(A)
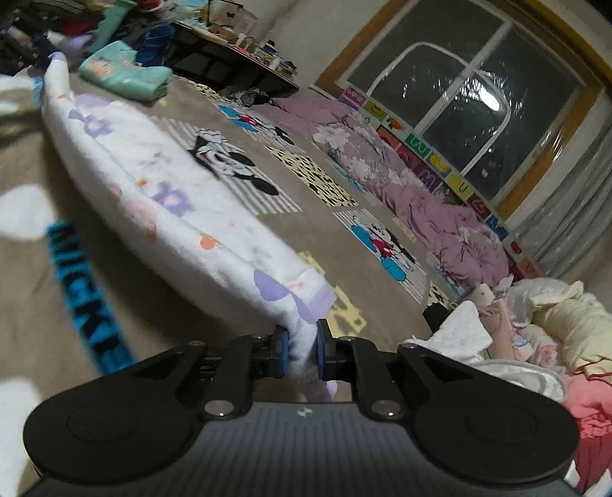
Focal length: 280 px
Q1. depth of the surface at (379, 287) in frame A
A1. 513 mm

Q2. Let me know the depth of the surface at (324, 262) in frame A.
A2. 442 mm

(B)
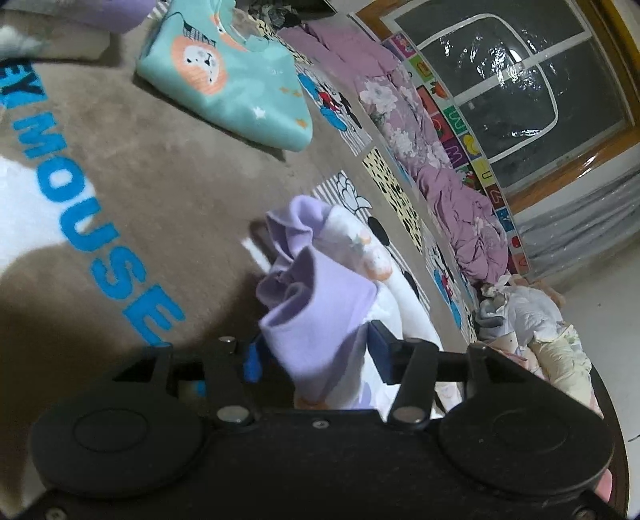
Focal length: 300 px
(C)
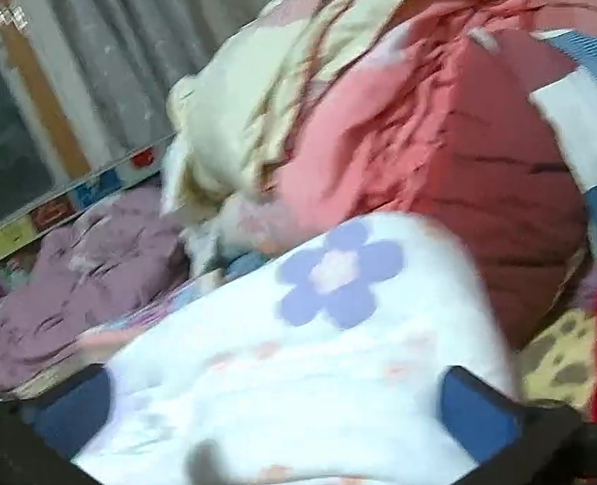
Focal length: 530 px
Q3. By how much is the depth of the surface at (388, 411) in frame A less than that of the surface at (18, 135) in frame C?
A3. 1479 mm

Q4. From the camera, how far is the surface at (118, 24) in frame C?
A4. 1538 mm

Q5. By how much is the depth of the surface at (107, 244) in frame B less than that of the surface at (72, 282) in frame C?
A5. 1224 mm

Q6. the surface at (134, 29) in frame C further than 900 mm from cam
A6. yes

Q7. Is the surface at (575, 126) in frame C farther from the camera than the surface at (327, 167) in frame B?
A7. no

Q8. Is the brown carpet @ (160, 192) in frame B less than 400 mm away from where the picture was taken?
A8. yes

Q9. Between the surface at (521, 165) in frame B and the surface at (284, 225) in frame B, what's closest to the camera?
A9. the surface at (284, 225) in frame B

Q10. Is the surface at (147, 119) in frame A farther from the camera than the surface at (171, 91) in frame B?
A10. yes

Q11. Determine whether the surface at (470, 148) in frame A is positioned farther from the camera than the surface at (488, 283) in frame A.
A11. yes

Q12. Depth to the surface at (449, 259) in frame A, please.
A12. 1171 mm

